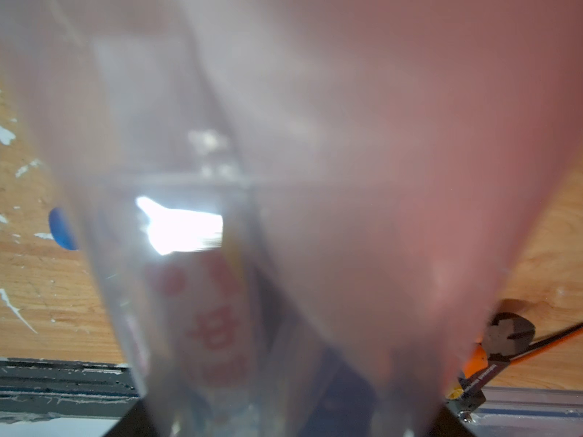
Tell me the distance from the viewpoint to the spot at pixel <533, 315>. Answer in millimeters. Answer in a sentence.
The spot at pixel <533, 315> appears at a camera distance of 188 millimeters.
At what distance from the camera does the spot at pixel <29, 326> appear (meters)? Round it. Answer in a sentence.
From the viewpoint of this photo, the spot at pixel <29, 326> is 0.19 meters away.
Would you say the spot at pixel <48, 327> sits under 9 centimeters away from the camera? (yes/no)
no
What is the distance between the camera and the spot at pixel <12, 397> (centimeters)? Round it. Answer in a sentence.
The z-distance from the camera to the spot at pixel <12, 397> is 26 centimeters.
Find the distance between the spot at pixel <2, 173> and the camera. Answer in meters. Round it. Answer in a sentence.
In this image, the depth of the spot at pixel <2, 173> is roughly 0.12 meters.
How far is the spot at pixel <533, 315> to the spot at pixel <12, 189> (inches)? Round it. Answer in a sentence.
Measured point to point, the spot at pixel <533, 315> and the spot at pixel <12, 189> are 13 inches apart.
